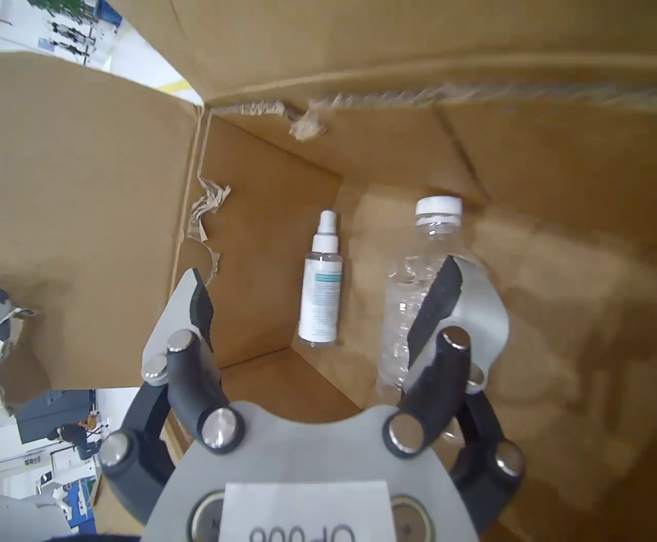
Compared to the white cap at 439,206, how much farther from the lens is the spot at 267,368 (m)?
My estimate is 0.106 m.
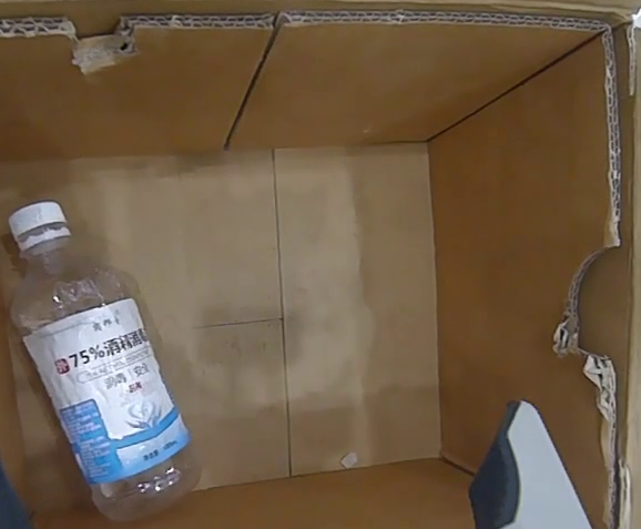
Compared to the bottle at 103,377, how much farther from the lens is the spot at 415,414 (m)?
My estimate is 0.130 m.
